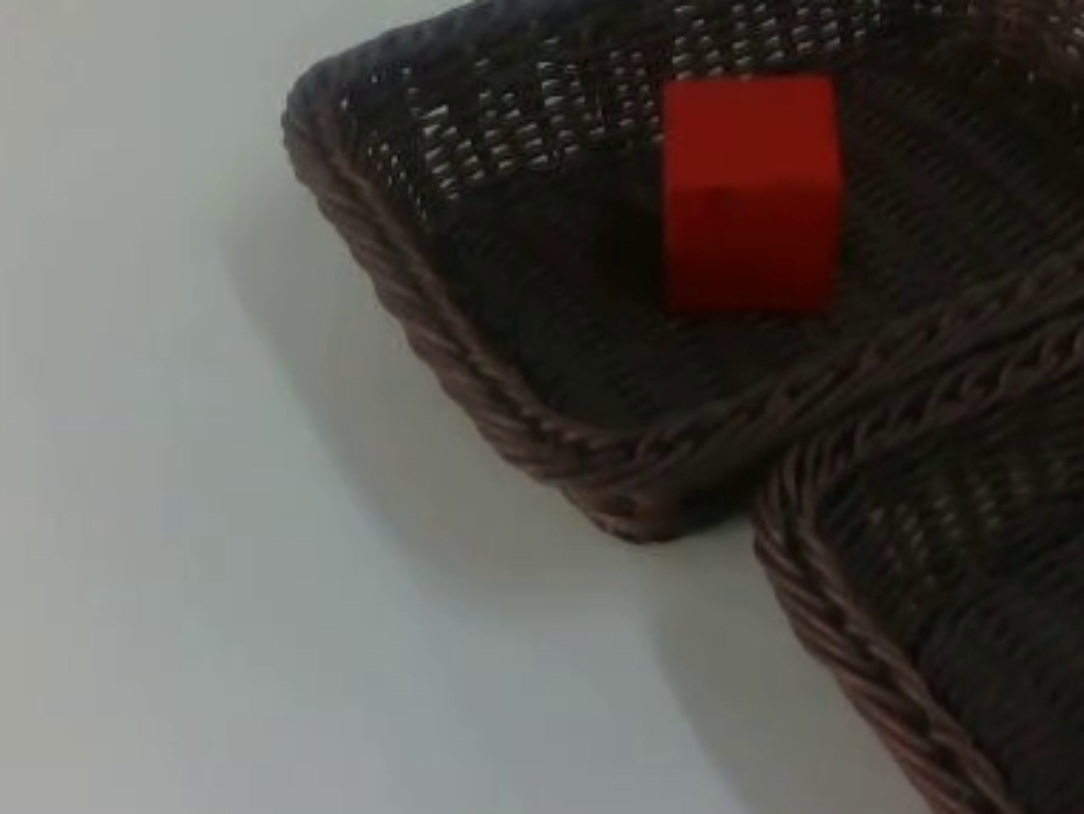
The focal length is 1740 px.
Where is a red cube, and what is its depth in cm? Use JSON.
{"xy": [750, 146], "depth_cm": 49.0}
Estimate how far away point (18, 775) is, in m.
0.443
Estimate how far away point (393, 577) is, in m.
0.481
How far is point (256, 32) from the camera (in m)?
0.642
